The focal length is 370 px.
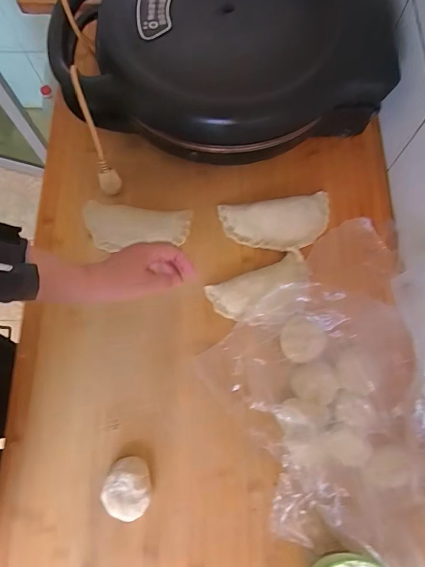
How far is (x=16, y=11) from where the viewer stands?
3.486ft

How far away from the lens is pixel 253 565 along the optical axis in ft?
1.441

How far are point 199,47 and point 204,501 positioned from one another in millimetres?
612

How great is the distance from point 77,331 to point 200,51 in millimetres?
431

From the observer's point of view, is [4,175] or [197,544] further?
[4,175]

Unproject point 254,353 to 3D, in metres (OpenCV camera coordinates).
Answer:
(0.056, 0.094, 0.499)

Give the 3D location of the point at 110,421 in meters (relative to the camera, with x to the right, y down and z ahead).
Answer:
(-0.137, 0.185, 0.497)

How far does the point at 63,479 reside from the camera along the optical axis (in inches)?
18.70

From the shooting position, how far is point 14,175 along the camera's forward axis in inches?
56.78

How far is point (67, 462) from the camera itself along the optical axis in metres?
0.480

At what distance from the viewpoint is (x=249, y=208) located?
0.562 meters

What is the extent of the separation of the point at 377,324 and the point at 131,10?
1.939ft

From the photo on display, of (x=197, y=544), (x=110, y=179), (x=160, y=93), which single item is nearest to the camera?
(x=197, y=544)

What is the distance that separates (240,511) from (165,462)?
111mm

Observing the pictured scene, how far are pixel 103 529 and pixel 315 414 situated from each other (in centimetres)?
30.0

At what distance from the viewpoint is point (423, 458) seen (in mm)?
452

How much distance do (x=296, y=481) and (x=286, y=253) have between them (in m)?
0.303

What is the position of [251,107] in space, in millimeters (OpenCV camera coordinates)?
(53, -237, 499)

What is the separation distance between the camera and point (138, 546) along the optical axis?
45.5 cm

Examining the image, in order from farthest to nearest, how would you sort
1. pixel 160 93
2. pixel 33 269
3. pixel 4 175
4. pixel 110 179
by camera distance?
pixel 4 175 → pixel 110 179 → pixel 160 93 → pixel 33 269

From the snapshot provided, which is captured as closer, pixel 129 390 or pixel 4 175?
pixel 129 390

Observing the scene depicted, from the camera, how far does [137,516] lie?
45.4cm

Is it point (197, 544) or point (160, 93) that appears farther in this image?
point (160, 93)
